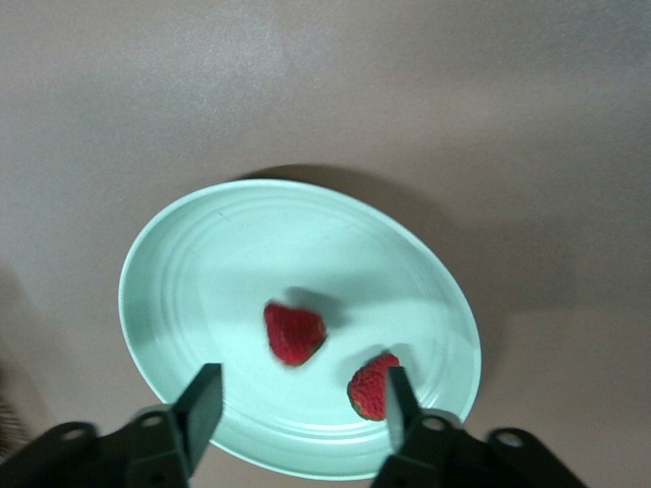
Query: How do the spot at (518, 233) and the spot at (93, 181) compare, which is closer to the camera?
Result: The spot at (518, 233).
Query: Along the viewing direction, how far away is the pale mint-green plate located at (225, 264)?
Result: 0.222 metres.
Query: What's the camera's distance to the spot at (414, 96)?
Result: 0.170 metres.
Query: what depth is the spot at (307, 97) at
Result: 0.178 metres.
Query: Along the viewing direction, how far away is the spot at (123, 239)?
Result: 0.235 metres.
